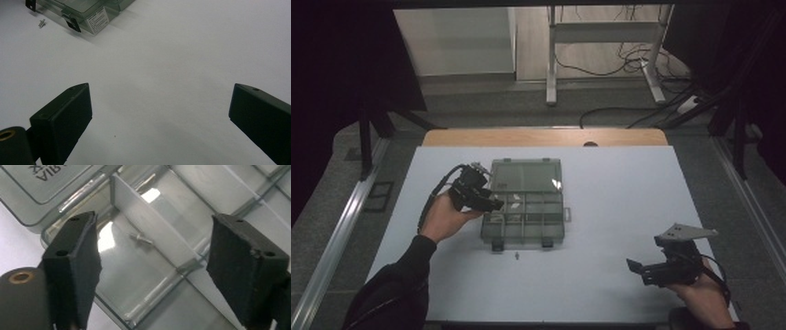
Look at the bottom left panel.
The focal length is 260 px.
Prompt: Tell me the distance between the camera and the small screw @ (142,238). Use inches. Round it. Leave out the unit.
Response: 7

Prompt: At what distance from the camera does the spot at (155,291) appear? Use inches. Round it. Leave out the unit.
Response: 7

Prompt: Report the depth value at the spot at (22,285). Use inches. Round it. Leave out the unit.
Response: 3

